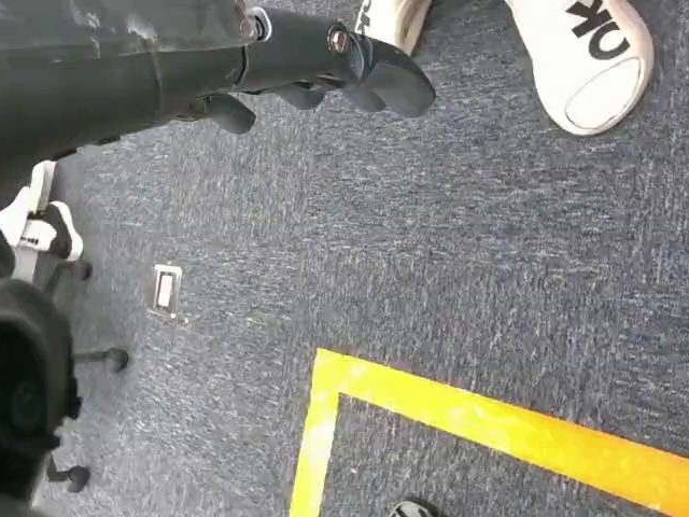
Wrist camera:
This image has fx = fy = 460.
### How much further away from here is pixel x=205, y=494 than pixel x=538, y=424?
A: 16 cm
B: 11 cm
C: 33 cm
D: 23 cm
C: 33 cm

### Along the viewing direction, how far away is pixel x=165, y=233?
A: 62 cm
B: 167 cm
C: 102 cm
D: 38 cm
C: 102 cm

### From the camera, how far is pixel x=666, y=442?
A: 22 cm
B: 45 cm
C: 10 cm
B: 45 cm

